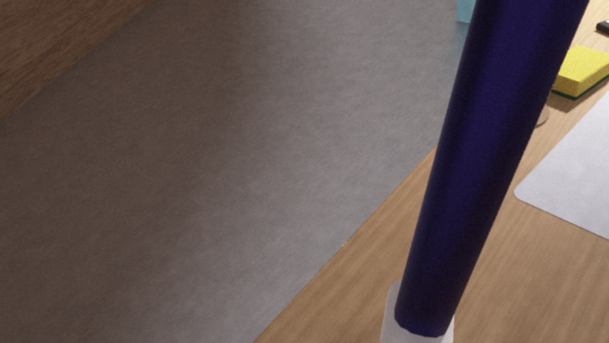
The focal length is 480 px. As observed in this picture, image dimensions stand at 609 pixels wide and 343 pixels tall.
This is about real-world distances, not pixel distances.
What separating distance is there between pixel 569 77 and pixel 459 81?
1.963 ft

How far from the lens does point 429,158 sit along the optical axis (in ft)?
2.252

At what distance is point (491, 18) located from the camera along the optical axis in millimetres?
197

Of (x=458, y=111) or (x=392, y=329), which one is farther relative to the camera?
(x=392, y=329)

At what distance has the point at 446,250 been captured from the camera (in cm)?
29.0

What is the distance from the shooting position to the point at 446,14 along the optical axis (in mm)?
2546

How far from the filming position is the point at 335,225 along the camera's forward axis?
5.040ft

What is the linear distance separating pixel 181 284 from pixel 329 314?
1.034 m

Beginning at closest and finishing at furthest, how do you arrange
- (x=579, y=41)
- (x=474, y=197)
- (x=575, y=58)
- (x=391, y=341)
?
(x=474, y=197), (x=391, y=341), (x=575, y=58), (x=579, y=41)

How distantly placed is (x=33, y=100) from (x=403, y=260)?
8.475 feet

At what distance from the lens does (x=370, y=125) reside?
1910 millimetres

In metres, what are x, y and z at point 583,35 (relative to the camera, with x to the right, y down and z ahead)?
(0.508, -0.248, 0.872)

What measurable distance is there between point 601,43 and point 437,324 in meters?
0.734

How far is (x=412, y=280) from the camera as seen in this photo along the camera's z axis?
0.330 metres

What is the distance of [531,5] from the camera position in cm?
18.5

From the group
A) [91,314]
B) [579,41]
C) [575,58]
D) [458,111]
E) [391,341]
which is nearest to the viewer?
[458,111]

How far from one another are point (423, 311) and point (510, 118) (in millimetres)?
172

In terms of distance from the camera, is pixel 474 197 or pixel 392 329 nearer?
pixel 474 197

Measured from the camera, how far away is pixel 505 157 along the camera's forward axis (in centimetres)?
23.7

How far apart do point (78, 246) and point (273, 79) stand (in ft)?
3.772

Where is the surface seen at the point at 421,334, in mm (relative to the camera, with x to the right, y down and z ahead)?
(87, 122, 359)

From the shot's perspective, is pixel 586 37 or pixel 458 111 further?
pixel 586 37

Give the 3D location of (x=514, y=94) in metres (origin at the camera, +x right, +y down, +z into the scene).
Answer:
(0.092, -0.034, 0.211)
